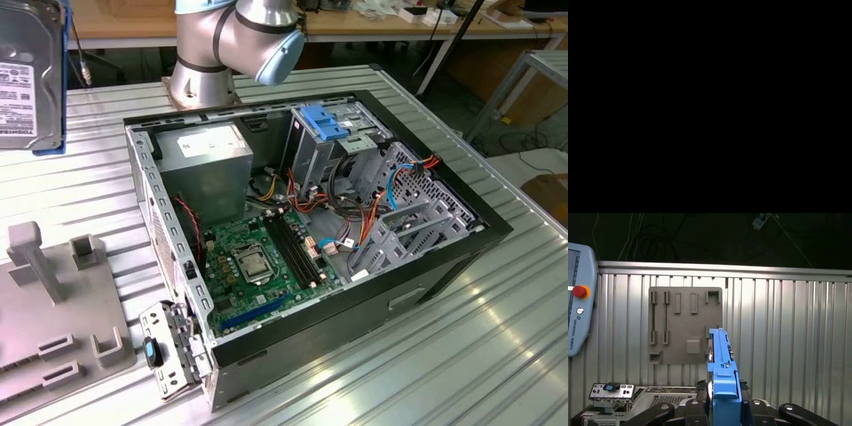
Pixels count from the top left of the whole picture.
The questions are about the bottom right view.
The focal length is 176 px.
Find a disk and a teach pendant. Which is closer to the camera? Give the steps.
Disk: pixel (721, 360), depth: about 16.5 cm
Teach pendant: pixel (579, 302), depth: about 45.2 cm
Compare the depths: 16.5 < 45.2
Answer: disk
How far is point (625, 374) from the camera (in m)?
0.498
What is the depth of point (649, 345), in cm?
48.4
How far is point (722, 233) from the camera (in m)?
1.305
